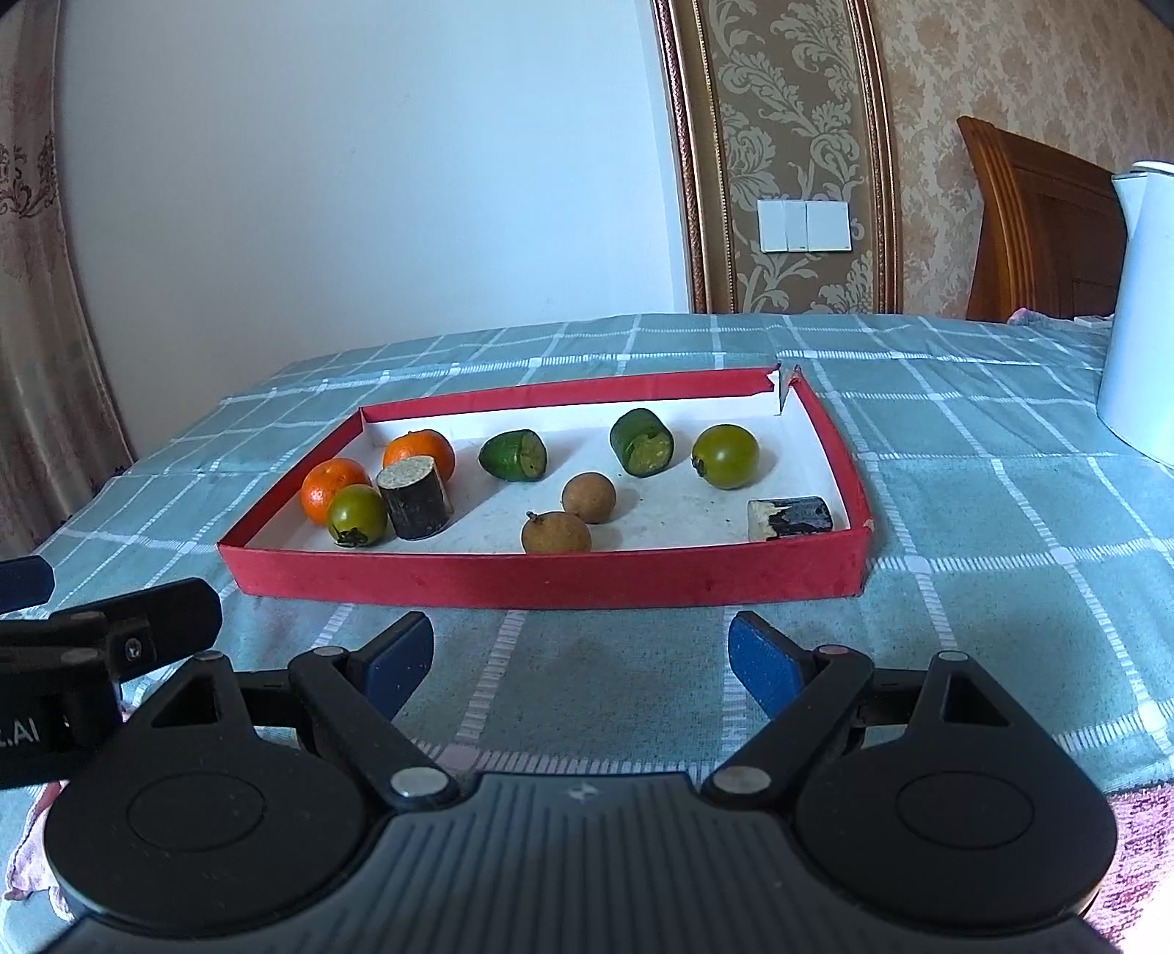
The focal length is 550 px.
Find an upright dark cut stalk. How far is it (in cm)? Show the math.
Pixel: (415, 497)
Edges: (400, 459), (430, 536)
Size in the image = √((430 − 400)² + (536 − 459)²) = 83 px
Real size ≈ 4.5 cm
Distance from the camera = focal length × real size / size in the image = 550 × 4.5 / 83 = 29.8 cm
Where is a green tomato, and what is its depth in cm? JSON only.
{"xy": [358, 516], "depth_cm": 27.3}
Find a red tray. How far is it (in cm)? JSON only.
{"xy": [544, 580], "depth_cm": 21.8}
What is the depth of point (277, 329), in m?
0.893
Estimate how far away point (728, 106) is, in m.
0.692
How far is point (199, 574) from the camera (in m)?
0.286
